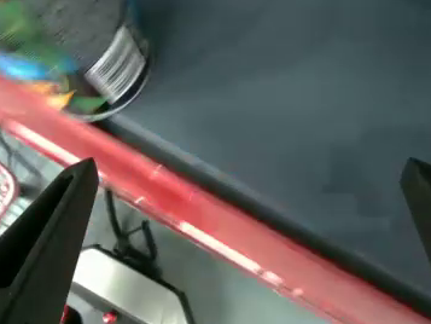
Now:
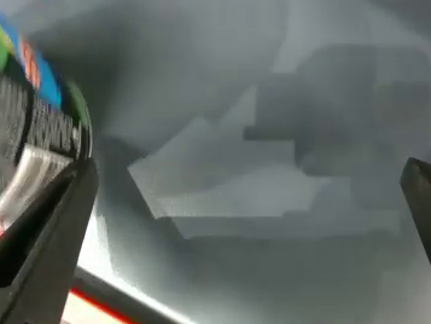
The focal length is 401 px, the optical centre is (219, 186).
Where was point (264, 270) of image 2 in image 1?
[256, 135]
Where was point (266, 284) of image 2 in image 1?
[257, 144]
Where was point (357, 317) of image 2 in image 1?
[324, 168]
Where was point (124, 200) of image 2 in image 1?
[160, 89]
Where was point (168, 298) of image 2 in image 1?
[188, 152]
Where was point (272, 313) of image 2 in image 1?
[261, 164]
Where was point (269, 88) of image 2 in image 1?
[259, 17]
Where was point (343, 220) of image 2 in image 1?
[313, 102]
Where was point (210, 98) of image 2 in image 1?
[218, 25]
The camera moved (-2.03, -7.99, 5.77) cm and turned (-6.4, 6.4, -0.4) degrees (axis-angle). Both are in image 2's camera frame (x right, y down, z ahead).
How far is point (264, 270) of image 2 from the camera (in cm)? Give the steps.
Same point in image 1: (256, 135)
Lens distortion: small
Without the rotation = (256, 135) rotated by (6.4, -6.4, 0.4) degrees = (212, 89)
Disparity in y = 89 - 270 = -181 px
Pixels from centre = 89 - 186 = -97 px
Depth = (focal length * move down - pixels from centre * move ahead) / disparity = (401 * (-7.99) - (-97) * 5.77) / (-181) = (-3203.99 - (-559.69)) / (-181) = -2644.3 / (-181) = 14.6 cm
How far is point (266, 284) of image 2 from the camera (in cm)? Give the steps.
Same point in image 1: (257, 144)
Lens distortion: small
Without the rotation = (257, 144) rotated by (6.4, -6.4, 0.4) degrees = (213, 98)
Disparity in y = 98 - 284 = -186 px
Pixels from centre = 98 - 186 = -88 px
Depth = (focal length * move down - pixels from centre * move ahead) / disparity = (401 * (-7.99) - (-88) * 5.77) / (-186) = (-3203.99 - (-507.76)) / (-186) = -2696.23 / (-186) = 14.5 cm
